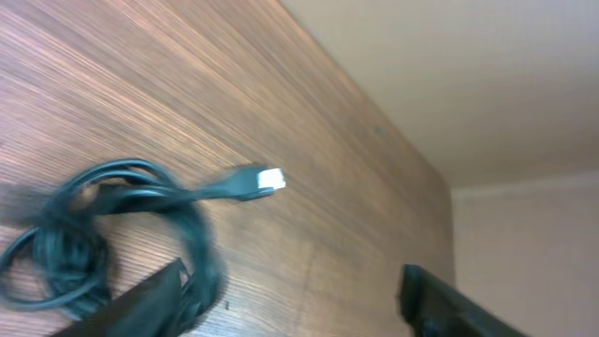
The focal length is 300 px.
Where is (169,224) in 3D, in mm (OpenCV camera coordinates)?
(-101, 45, 242)

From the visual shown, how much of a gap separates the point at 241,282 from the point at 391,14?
14.71 inches

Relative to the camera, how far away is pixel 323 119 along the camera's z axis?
16.67 inches

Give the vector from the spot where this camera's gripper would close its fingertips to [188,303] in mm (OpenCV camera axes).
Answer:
(-80, 66, 130)

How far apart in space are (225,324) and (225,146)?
159mm

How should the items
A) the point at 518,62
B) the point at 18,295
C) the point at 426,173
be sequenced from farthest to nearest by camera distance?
the point at 426,173 > the point at 518,62 > the point at 18,295

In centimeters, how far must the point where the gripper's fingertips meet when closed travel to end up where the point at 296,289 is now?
24.7

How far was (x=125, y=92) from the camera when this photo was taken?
0.238 meters

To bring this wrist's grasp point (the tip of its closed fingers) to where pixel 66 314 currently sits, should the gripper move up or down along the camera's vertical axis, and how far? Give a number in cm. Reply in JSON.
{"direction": "down", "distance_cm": 5.5}

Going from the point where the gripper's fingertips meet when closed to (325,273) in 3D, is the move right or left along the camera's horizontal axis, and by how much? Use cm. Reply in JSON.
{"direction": "right", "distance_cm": 3.4}

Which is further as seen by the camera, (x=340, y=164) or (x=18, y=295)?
(x=340, y=164)

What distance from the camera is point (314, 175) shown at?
1.263 ft

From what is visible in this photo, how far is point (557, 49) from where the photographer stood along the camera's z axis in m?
0.398

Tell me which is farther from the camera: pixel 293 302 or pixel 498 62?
pixel 498 62

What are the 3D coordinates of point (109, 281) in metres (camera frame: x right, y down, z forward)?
(-0.126, 0.076, 0.202)

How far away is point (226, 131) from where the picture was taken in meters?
0.301

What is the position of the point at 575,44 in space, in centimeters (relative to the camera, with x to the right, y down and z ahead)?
(36.0, -16.0, 38.9)

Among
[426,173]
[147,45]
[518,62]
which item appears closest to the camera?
[147,45]

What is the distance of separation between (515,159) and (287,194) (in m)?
0.529

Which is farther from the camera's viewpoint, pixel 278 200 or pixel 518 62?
pixel 518 62

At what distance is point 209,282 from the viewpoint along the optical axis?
245mm

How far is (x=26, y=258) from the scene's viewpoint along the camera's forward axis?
6.98 inches

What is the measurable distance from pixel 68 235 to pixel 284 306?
203mm

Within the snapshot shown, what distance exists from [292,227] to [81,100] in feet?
0.738

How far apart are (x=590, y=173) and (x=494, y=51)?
0.385 metres

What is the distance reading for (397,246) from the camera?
19.75 inches

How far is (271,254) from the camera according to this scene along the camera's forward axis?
1.017ft
